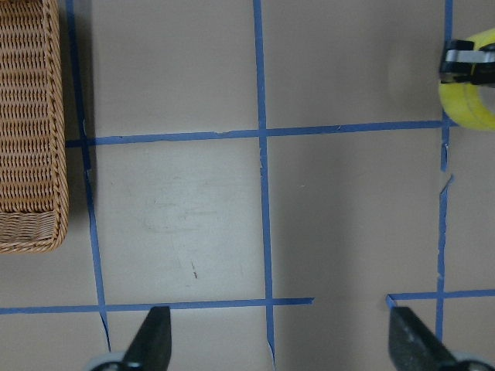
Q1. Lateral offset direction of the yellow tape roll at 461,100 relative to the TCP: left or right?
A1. Right.

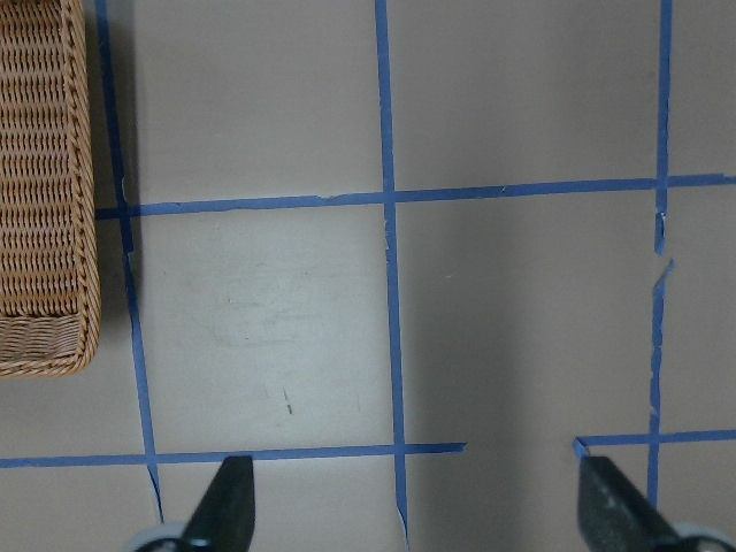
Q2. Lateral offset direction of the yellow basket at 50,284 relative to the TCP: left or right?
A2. Left.

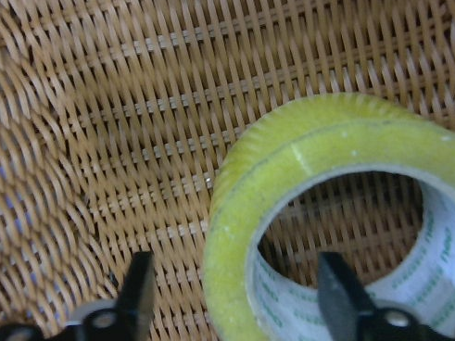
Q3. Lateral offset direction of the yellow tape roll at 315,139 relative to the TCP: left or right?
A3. Right.

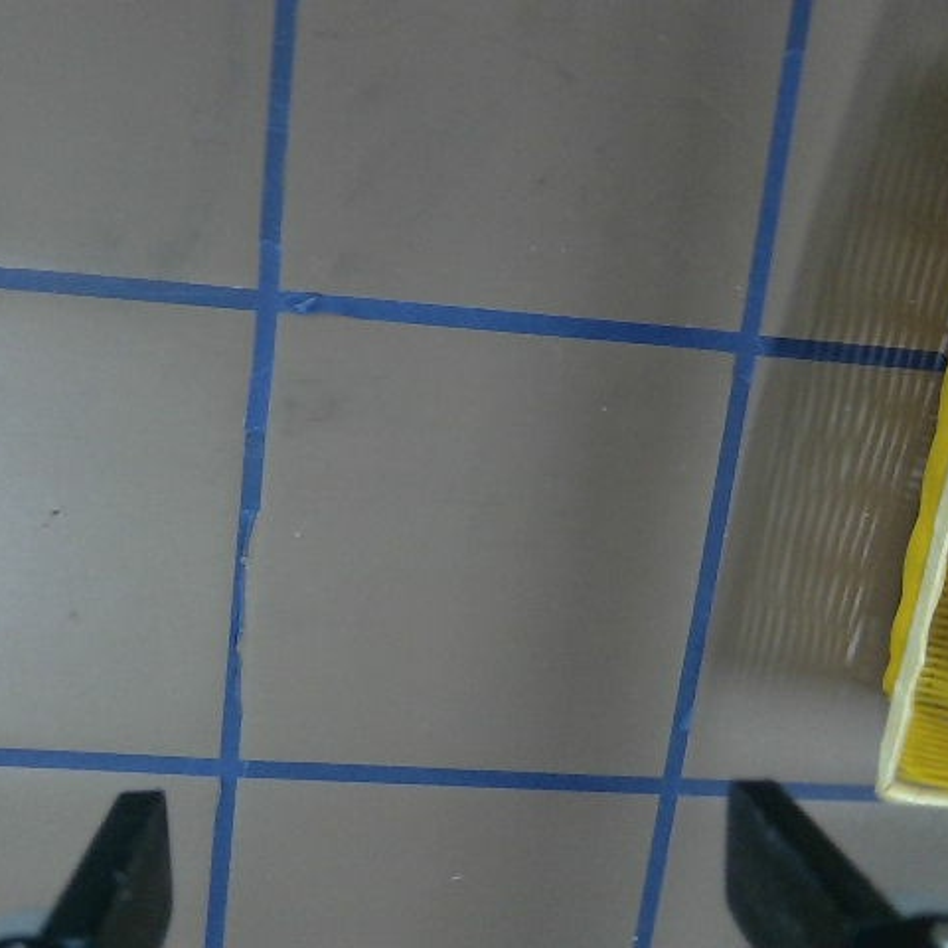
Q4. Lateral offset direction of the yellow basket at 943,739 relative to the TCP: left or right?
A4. Right.

